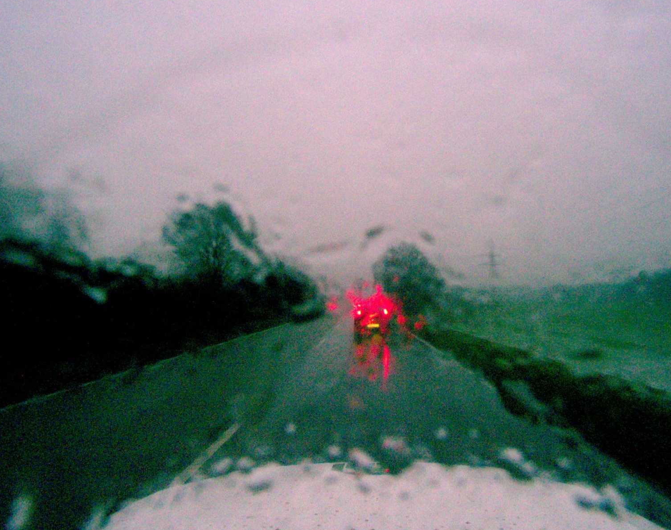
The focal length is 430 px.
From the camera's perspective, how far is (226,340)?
17.6 metres

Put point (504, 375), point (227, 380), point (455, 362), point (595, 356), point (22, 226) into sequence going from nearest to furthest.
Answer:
point (504, 375), point (227, 380), point (455, 362), point (22, 226), point (595, 356)

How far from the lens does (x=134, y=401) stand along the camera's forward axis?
22.3ft

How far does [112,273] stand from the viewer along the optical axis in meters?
21.7

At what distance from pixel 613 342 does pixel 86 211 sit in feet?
135

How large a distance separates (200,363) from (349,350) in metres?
8.11

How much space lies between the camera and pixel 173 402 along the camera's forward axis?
6.73 m

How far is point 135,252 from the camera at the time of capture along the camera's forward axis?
3171 cm

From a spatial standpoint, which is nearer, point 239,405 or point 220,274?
point 239,405

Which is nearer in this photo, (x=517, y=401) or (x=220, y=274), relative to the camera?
(x=517, y=401)

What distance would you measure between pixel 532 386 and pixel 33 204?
55.6 feet

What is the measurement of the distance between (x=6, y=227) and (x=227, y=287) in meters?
19.0

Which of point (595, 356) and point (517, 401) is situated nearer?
point (517, 401)

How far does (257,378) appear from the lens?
8.64 meters

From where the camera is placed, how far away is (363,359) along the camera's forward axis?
1792 centimetres

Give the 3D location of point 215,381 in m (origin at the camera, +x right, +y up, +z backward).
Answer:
(-2.29, -2.25, -8.37)

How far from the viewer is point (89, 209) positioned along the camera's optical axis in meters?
17.3

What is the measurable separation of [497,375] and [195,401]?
18.1 feet

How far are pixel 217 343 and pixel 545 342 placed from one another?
3435 centimetres

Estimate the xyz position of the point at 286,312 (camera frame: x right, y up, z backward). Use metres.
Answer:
(-4.38, -4.47, -39.99)

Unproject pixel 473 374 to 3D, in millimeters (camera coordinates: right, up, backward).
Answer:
(2892, -2265, -8681)

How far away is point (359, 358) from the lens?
1787 centimetres

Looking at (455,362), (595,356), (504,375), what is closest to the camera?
(504,375)
